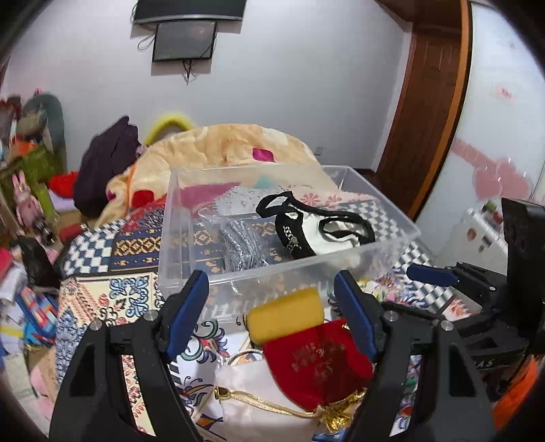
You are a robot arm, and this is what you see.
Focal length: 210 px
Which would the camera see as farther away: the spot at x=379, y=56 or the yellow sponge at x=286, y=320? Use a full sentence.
Of the spot at x=379, y=56 and the yellow sponge at x=286, y=320, the camera is farther from the spot at x=379, y=56.
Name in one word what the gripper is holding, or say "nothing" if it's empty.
Nothing
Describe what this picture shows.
A robot gripper with blue-tipped fingers is in front of a clear plastic bin with a few items inside, on a patterned cloth in a cluttered room.
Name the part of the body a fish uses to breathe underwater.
Its gills
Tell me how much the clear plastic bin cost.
I can't tell its price from a photo.
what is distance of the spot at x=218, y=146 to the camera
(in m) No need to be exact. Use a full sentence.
Looking through the camera, the spot at x=218, y=146 is about 0.71 m away.
